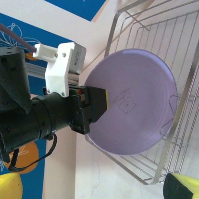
Identify whether the round lilac plate at (130,101) is left or right of the gripper in the image. Answer in JSON. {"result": "right"}
What's the distance to the round lilac plate at (130,101) from the camera position, in centimeters? Answer in JSON. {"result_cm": 36.8}
